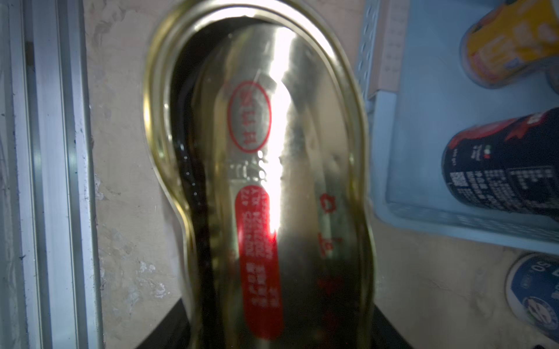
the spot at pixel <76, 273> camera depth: 177 mm
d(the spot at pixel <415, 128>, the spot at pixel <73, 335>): 367 mm
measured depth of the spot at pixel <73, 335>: 176 mm
